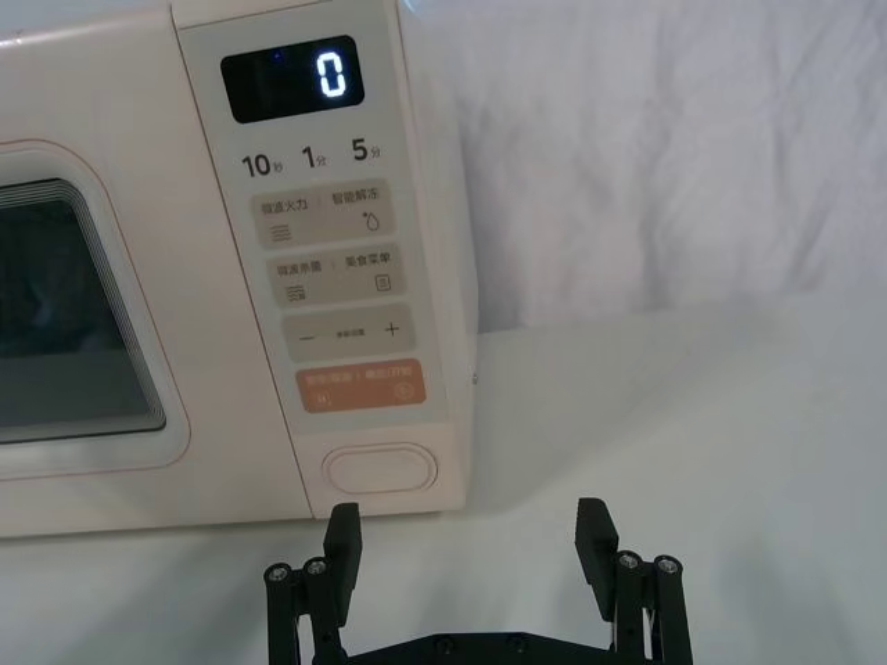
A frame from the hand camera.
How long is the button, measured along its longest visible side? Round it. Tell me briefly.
Somewhere around 5 centimeters.

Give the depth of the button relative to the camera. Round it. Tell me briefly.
Roughly 27 centimeters.

